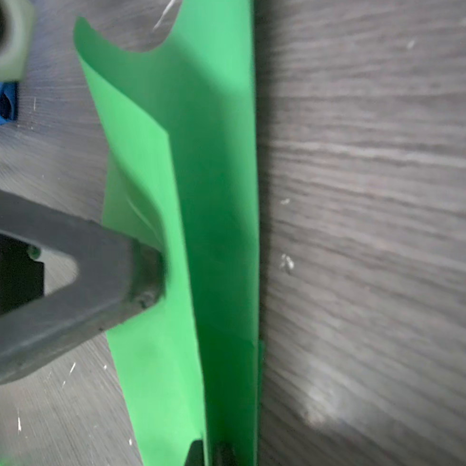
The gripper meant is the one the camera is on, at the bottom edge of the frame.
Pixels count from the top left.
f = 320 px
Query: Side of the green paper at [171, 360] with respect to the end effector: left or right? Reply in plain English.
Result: For the green paper at [171, 360], it's left.
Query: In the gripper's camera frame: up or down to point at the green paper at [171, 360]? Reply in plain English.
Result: That's a move up.
